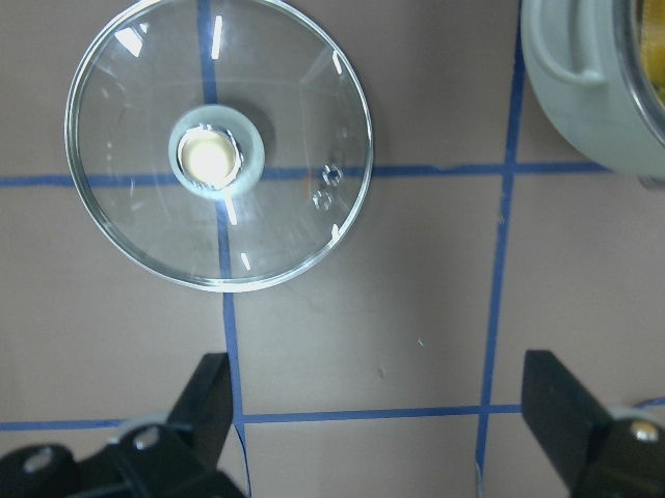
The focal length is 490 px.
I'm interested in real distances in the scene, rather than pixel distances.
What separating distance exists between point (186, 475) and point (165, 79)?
0.348 metres

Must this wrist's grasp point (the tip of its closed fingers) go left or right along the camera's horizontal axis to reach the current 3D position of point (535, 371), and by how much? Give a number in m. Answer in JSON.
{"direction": "right", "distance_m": 0.042}

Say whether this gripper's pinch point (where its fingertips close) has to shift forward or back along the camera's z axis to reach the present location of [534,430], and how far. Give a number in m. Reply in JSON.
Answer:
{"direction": "back", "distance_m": 0.023}

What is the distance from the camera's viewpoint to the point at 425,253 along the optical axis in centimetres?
41.9

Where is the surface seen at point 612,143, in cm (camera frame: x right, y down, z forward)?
(17.1, -6.5, 30.5)

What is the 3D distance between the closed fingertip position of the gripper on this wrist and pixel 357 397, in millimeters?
316

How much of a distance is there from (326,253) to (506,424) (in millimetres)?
248

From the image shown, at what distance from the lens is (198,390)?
0.393ft

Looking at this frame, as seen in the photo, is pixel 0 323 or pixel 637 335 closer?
pixel 0 323

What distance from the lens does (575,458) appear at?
111mm

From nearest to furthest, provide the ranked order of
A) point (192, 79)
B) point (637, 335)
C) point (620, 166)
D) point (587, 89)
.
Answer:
point (587, 89)
point (620, 166)
point (192, 79)
point (637, 335)

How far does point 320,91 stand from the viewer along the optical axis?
37.7cm

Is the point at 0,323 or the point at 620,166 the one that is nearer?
the point at 620,166

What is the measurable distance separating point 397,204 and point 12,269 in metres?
0.328

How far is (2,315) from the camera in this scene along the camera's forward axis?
41.9 centimetres

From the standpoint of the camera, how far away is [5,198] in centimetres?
39.0

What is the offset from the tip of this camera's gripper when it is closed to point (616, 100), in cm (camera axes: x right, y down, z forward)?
(14.0, -12.0, 10.8)

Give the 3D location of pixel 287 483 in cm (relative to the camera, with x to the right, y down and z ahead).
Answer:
(-5.3, 23.6, 48.3)

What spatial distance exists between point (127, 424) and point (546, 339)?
0.397 metres

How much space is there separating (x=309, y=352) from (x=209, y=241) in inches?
5.27

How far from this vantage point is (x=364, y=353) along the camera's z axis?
17.47 inches

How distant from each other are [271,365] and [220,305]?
0.241 feet

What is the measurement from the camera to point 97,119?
0.375 metres

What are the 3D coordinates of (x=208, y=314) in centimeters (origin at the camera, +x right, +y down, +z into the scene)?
(-11.6, 5.9, 42.7)

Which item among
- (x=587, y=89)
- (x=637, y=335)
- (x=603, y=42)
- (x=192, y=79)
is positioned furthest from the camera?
(x=637, y=335)

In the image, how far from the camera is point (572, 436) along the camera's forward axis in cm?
11.3

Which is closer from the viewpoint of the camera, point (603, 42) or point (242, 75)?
point (603, 42)
